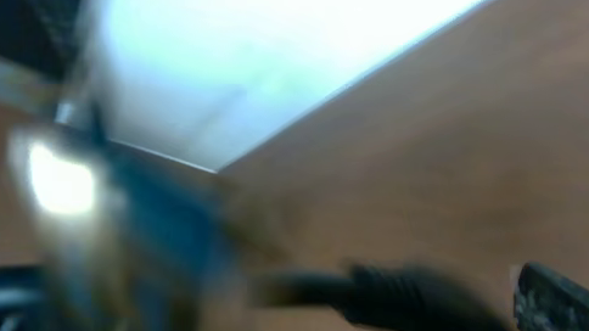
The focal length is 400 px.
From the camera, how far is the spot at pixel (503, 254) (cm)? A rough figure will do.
About 32 cm.
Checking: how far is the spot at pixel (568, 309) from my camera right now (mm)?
Roughly 73 mm.
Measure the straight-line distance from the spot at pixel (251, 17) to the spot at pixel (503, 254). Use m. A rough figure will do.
Somewhere around 0.42 m.
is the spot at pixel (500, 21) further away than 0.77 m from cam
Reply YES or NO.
NO
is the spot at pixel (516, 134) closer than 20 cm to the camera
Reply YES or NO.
NO
